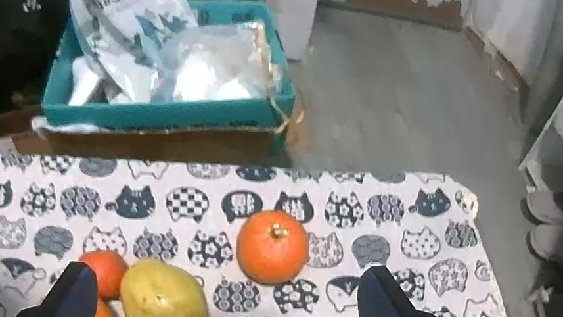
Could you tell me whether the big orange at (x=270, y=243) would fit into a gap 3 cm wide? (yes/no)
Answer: no
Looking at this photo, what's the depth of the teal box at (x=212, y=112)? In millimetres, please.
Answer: Approximately 539 mm.
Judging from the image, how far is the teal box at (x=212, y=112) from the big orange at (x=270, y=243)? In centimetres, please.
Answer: approx 25.8 cm
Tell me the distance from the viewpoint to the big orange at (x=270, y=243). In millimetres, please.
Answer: Roughly 325 mm from the viewpoint.
